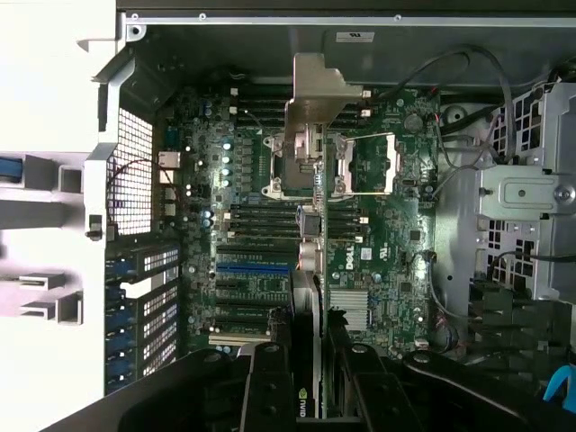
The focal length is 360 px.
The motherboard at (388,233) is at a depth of 39.6 centimetres.
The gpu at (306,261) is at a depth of 15.4 centimetres.
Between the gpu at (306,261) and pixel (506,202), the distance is 24.6 centimetres.
